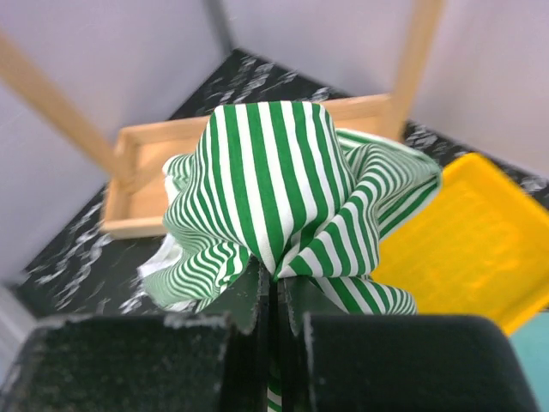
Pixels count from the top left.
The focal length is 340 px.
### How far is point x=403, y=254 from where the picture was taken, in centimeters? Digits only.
58.3

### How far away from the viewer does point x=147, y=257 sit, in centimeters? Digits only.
64.0

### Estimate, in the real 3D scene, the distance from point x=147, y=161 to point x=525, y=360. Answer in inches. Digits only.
30.2

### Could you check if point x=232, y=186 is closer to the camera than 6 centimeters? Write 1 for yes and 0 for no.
0

